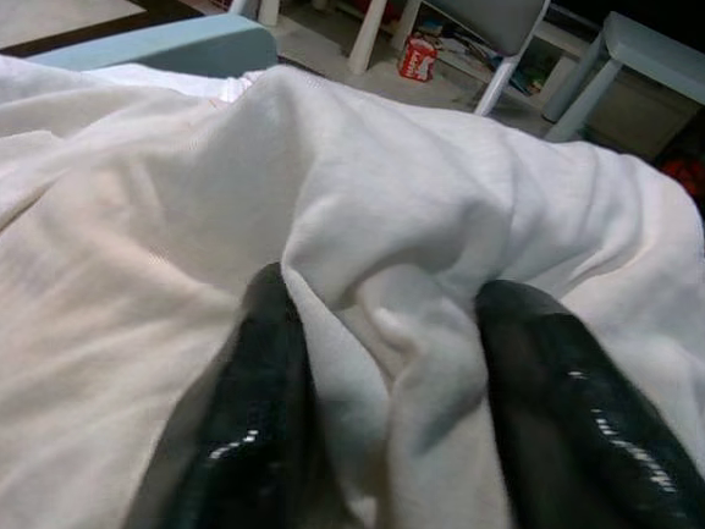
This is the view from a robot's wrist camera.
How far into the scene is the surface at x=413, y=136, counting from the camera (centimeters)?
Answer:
9.8 cm
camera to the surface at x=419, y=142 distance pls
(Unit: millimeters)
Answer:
97 mm
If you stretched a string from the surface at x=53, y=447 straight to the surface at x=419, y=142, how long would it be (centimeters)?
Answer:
8.5 cm
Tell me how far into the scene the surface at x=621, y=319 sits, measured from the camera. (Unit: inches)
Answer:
4.2 in
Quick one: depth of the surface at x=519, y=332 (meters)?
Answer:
0.073 m
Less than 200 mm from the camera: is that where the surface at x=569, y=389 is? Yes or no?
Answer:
yes
